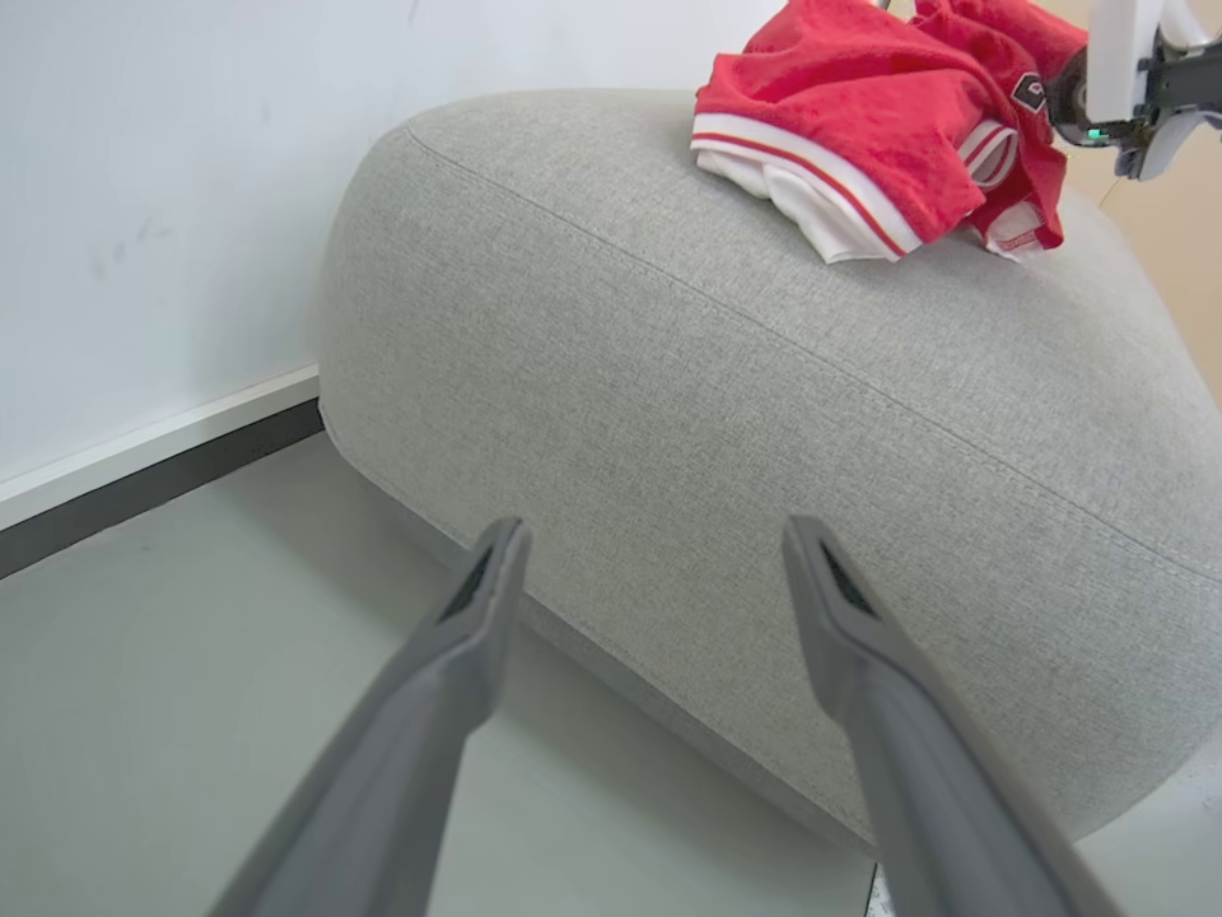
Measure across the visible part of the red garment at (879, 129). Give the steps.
True size ≈ 17.7 cm
Edges: (696, 129), (1052, 129)
Size in pixels = 1052 - 696 = 356 px
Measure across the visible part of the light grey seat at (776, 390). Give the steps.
True size ≈ 49.1 cm
Edges: (411, 121), (1219, 716)
Size in pixels = √((1219 - 411)² + (716 - 121)²) = 1003 px
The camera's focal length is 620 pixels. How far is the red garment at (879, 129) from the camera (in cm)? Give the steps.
Distance = focal length · true size / size in pixels = 620 · 17.7 / 356 = 30.8 cm
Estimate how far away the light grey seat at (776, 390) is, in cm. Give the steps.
Distance = focal length · true size / size in pixels = 620 · 49.1 / 1003 = 30.4 cm
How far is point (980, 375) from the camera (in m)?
0.277
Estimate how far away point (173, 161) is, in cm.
36.5
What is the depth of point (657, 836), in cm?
41.4
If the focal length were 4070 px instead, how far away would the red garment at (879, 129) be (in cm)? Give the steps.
Distance = focal length · true size / size in pixels = 4070 · 17.7 / 356 = 202.4 cm
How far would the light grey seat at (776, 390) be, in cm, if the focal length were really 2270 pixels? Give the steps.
Distance = focal length · true size / size in pixels = 2270 · 49.1 / 1003 = 111.1 cm
